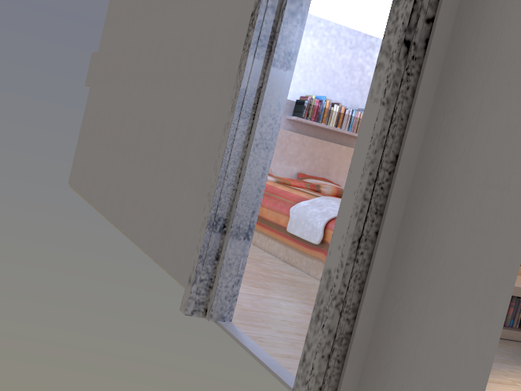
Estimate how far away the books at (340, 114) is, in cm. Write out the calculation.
Endpoints: (343, 105), (338, 128)
Real size ≈ 24.1 cm
Size in pixels = √((343 - 338)² + (128 - 105)²) = 24 px
Focal length ≈ 700 px
Distance from the camera = focal length × real size / size in pixels = 700 × 24.1 / 24 = 702.9 cm
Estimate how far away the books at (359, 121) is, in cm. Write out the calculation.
Endpoints: (360, 108), (356, 133)
Real size ≈ 27.5 cm
Size in pixels = √((360 - 356)² + (133 - 108)²) = 25 px
Distance from the camera = focal length × real size / size in pixels = 700 × 27.5 / 25 = 770.0 cm
